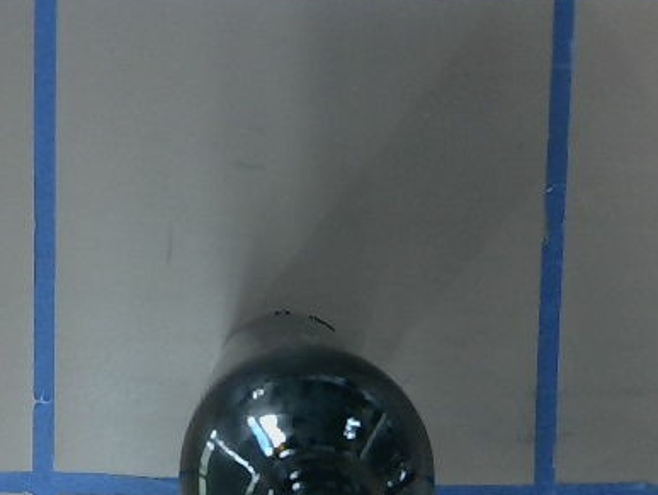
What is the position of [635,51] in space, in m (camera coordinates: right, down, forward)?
(0.142, -0.091, 0.383)

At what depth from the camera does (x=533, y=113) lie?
38.0 cm

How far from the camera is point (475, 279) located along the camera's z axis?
0.38 m

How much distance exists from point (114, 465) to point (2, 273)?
0.349ft

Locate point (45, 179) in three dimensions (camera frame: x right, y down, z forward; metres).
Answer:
(-0.133, -0.032, 0.363)

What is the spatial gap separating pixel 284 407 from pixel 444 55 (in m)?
0.22

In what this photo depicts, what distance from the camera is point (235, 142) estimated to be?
1.212 ft

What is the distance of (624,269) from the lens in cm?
38.4

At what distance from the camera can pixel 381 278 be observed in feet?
1.23

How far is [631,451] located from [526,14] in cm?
21.4

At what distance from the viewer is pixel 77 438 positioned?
36.7cm

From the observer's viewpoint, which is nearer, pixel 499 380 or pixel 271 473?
pixel 271 473

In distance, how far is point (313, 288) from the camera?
0.37 meters

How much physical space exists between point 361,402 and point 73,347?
0.20 m

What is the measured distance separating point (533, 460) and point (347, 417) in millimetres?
208

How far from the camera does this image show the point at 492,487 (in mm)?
382

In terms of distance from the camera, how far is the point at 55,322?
0.36 m

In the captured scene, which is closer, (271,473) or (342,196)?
(271,473)

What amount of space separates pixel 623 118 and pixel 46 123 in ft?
0.89

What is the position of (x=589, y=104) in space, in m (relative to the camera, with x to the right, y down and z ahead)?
(0.121, -0.066, 0.382)
